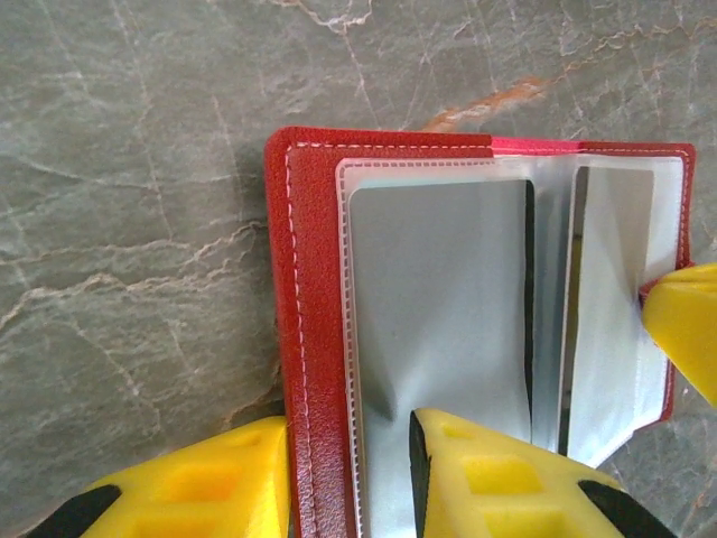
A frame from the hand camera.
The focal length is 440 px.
Which way to the red card holder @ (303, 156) from the tool tip, left or right? -> left
Going by the picture from the wrist, should the gripper shift up or shift down to point at the red card holder? -> up
